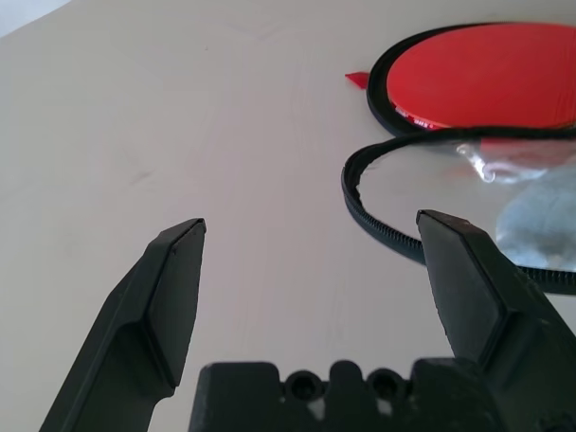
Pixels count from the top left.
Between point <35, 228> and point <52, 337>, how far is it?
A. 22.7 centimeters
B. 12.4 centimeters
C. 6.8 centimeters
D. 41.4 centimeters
B

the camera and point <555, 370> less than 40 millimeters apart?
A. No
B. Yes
A

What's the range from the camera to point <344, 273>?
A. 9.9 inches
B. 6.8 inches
A

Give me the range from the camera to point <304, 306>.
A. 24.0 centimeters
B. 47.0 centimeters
A

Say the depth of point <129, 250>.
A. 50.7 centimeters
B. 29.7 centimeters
B

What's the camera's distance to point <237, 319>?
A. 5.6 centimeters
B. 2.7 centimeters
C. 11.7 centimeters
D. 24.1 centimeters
D

